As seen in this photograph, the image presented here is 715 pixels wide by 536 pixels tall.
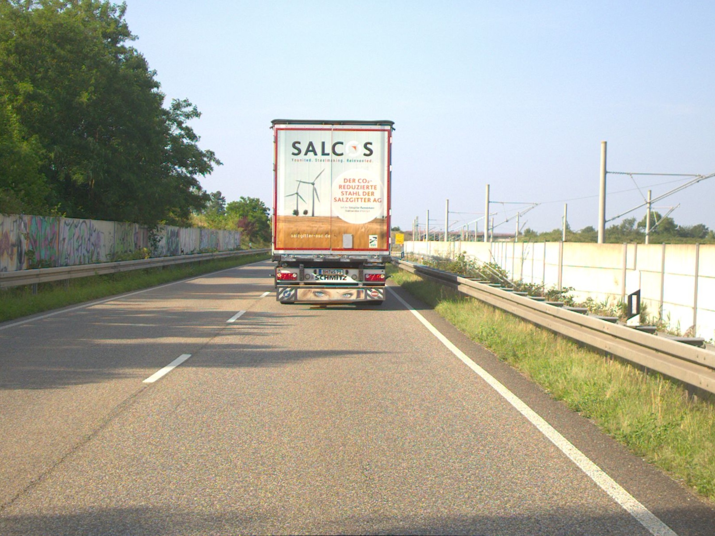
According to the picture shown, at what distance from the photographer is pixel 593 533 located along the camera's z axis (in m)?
8.02

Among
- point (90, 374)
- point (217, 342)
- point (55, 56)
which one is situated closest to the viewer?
point (90, 374)

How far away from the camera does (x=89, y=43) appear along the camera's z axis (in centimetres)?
6083

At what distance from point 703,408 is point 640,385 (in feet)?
5.55

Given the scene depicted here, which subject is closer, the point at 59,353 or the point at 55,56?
the point at 59,353

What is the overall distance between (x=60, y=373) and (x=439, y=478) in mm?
8075

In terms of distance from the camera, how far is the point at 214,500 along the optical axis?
8.99 metres

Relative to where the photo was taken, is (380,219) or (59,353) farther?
(380,219)

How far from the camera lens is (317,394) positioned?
1504 cm

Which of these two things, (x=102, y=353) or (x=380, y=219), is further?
(x=380, y=219)

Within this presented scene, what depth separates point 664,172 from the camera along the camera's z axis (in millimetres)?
67688

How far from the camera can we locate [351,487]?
375 inches

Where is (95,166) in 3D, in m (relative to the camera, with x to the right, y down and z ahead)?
(-10.18, -3.91, 59.47)

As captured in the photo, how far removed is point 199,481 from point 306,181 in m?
22.3

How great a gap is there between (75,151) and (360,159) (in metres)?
28.4

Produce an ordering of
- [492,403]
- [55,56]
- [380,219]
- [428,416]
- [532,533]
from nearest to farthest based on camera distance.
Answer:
1. [532,533]
2. [428,416]
3. [492,403]
4. [380,219]
5. [55,56]

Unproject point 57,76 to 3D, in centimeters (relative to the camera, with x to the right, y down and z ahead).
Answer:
(-1145, -726, 5837)

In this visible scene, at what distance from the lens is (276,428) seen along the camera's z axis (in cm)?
1239

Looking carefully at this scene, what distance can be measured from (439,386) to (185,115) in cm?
5725

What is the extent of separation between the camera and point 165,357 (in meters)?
19.5

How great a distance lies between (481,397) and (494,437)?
9.64 ft

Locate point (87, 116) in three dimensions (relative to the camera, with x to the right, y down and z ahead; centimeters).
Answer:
(-1044, -581, 5918)

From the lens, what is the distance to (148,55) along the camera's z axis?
64014 mm
